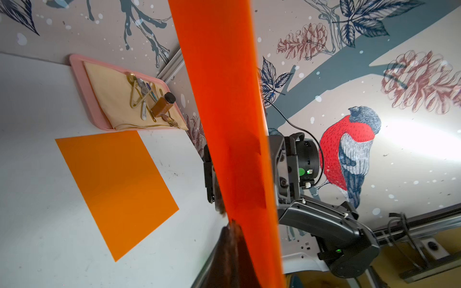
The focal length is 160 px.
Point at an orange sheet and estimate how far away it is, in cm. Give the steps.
Position in the image: (122, 186)
Edge pixels: (97, 134), (147, 235)
Apparent span = √((147 - 97)² + (235 - 134)²) = 113 px
Real span ≈ 29.2 cm
Depth = focal length · real span / apparent span = 160 · 29.2 / 113 = 41.3 cm
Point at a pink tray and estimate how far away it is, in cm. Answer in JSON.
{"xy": [98, 118], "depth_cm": 47.1}
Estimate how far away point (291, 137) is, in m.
0.19
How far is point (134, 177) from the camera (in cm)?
47.3
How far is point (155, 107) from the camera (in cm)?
64.3
